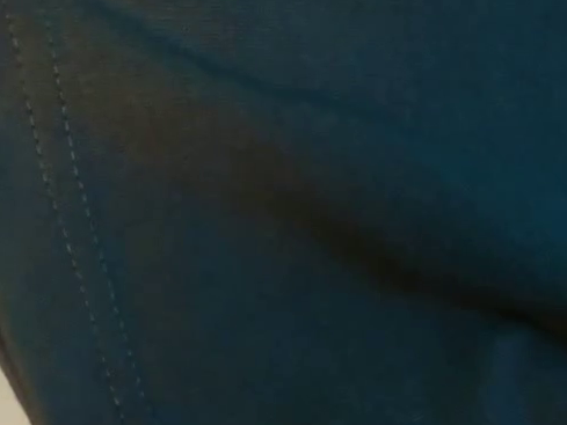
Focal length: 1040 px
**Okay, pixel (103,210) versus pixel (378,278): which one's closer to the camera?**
pixel (103,210)

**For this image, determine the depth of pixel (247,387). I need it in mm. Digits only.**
206

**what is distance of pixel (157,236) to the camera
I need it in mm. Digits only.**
198

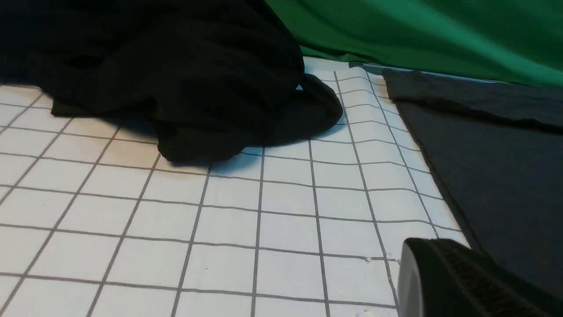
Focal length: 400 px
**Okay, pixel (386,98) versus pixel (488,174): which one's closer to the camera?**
pixel (488,174)

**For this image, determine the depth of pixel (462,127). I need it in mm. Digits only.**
480

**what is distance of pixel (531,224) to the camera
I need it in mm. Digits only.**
352

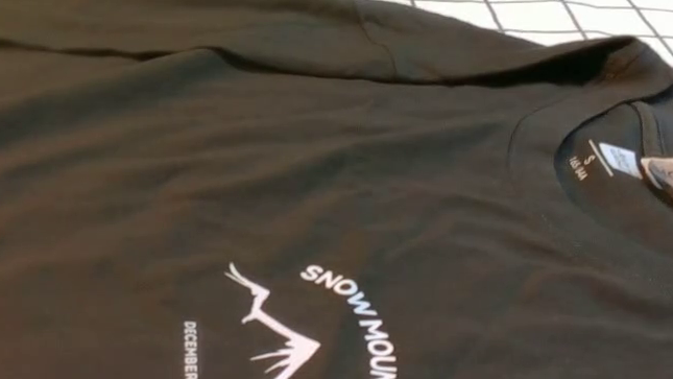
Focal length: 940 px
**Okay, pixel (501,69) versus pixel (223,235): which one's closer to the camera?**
pixel (223,235)

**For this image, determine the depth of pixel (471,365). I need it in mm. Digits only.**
335

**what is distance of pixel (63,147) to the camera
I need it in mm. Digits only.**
416

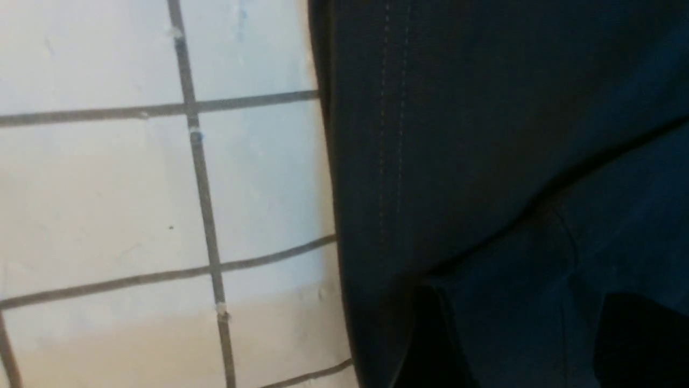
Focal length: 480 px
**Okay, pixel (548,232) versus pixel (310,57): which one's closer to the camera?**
pixel (310,57)

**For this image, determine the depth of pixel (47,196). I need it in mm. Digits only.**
101

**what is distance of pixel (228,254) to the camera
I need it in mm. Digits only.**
121

